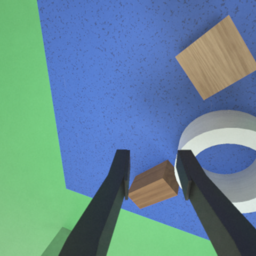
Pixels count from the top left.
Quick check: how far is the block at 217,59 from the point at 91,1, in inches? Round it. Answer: 6 inches.
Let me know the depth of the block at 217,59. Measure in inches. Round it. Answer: 5 inches.
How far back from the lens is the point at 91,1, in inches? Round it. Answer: 8 inches.
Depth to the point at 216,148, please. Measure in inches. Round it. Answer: 8 inches.
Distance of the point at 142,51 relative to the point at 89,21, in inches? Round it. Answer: 3 inches.
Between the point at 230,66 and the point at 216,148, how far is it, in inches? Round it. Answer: 5 inches.
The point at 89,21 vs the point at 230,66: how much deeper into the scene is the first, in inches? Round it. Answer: 3 inches.
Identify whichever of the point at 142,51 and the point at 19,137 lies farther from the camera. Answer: The point at 19,137.
